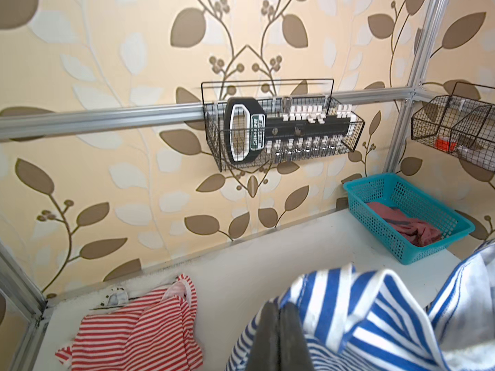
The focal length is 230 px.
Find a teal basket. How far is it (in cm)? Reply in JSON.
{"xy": [388, 189], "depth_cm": 96.0}
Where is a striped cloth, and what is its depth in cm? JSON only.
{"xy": [134, 347], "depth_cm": 47.6}
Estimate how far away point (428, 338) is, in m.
0.12
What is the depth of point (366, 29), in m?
0.65
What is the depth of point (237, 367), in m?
0.13
